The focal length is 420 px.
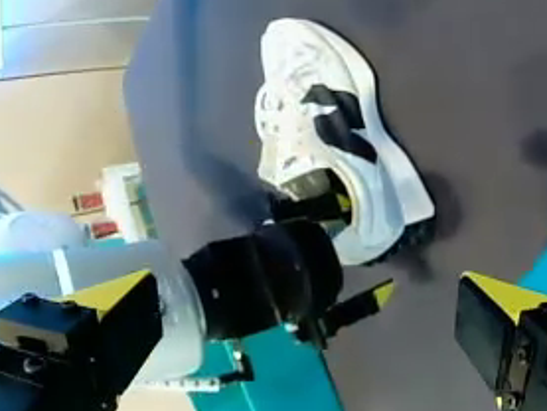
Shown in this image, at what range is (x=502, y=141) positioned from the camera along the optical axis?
12.34 inches

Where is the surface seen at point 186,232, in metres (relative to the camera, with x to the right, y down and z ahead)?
(-0.208, 0.068, 0.990)

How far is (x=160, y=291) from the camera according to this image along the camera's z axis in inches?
9.31

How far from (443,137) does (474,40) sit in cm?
9.6

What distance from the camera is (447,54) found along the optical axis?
0.33 m

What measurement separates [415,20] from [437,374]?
39.4cm

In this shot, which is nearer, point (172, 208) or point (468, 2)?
point (468, 2)

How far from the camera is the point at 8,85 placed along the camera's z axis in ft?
6.35

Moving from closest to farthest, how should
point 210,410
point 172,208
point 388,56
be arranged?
point 388,56
point 210,410
point 172,208

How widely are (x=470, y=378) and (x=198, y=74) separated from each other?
0.67m

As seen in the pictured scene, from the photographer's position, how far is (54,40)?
2.07 meters

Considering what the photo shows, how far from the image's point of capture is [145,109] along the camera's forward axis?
1059mm

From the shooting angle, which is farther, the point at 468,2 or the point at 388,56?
the point at 388,56

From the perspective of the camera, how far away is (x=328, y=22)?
17.46 inches

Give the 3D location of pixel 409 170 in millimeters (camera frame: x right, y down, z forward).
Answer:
(134, -32, 395)

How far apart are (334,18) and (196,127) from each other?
43.6 cm

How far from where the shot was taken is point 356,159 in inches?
14.78
